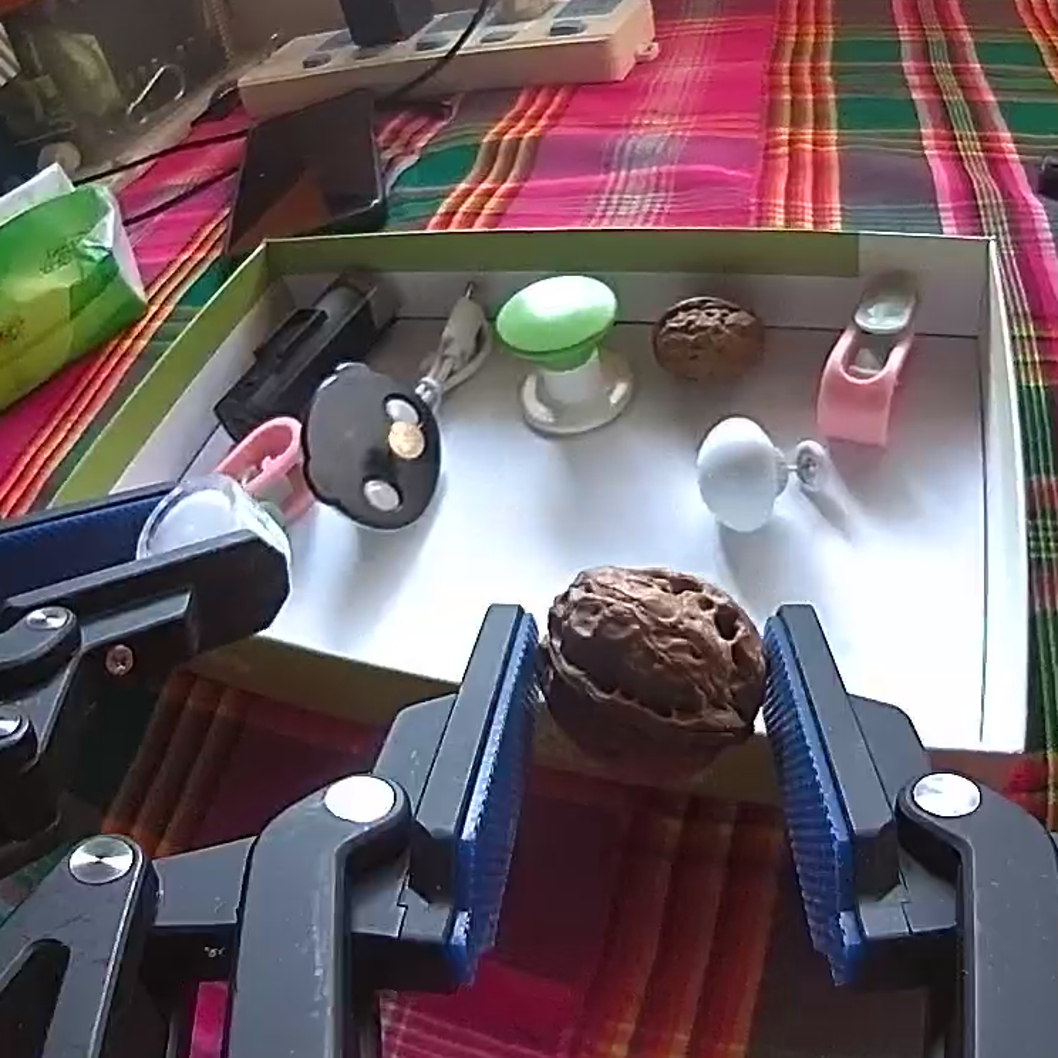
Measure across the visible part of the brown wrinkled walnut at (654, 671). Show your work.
Real span ≈ 2.5 cm
Edges: (650, 764), (660, 569)
Span in the image = √((660 − 650)² + (764 − 569)²) = 195 px
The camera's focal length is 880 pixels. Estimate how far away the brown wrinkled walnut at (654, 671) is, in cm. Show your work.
Distance = focal length × real span / span in the image = 880 × 2.5 / 195 = 11.3 cm
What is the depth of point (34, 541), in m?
0.134
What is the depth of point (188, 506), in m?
0.151
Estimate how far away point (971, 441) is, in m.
0.215
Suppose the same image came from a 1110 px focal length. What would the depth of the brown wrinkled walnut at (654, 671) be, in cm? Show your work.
Distance = focal length × real span / span in the image = 1110 × 2.5 / 195 = 14.2 cm
